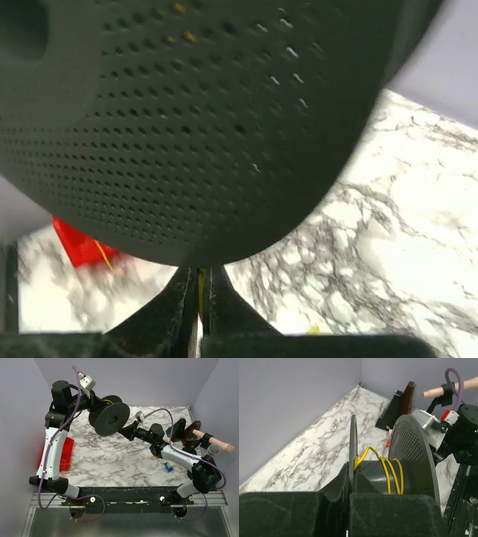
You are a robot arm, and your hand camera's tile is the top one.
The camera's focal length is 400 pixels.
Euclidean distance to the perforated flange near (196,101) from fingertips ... 0.079 m
